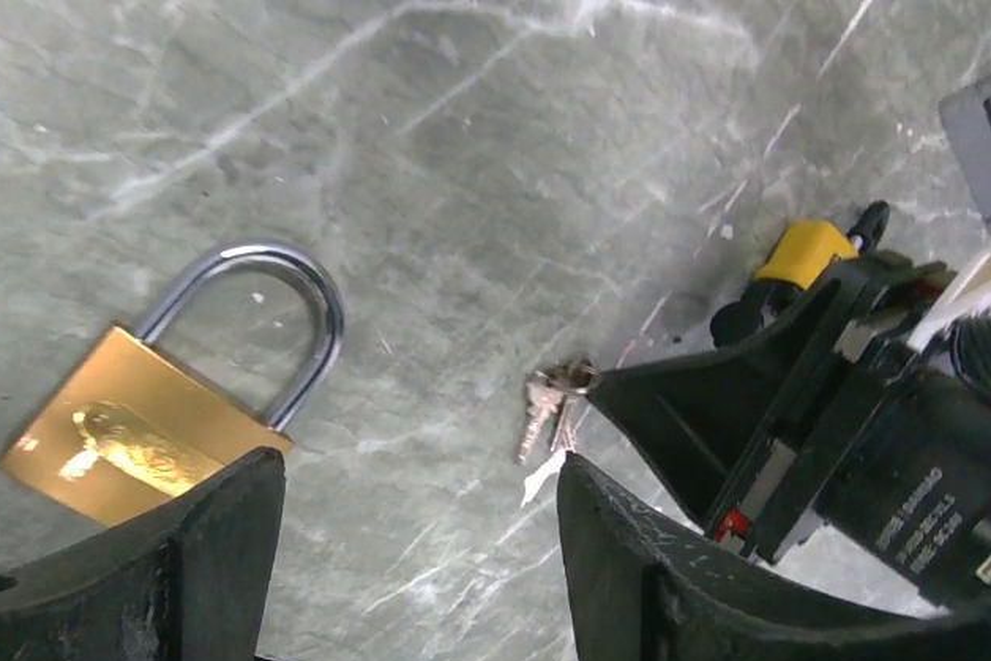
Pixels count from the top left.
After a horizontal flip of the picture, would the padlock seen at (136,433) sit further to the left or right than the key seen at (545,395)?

right

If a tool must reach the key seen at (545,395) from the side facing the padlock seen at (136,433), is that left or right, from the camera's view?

left

